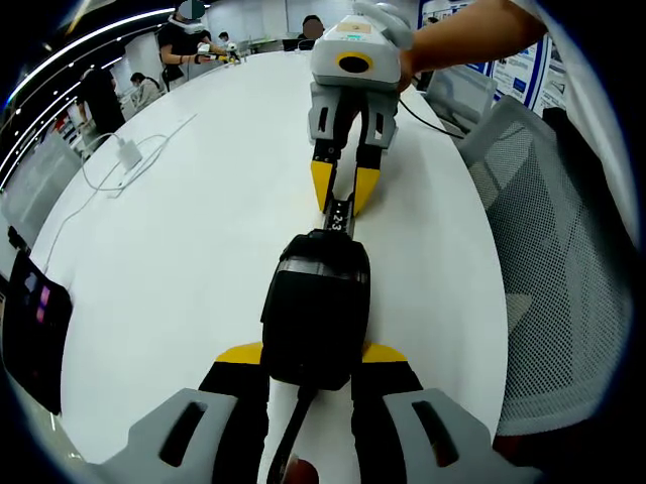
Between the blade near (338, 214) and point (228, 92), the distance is 23.5 inches.
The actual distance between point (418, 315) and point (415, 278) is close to 1.3 inches.
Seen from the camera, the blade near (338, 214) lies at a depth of 7.9 inches.
